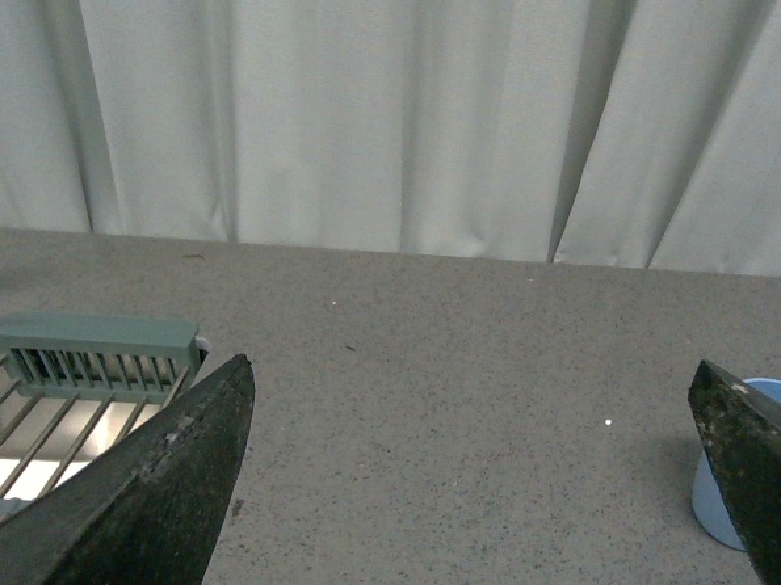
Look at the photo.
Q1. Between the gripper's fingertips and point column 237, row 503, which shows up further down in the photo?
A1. point column 237, row 503

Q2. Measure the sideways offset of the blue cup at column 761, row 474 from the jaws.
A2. 42 millimetres right

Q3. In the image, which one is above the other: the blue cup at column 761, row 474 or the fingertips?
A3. the fingertips

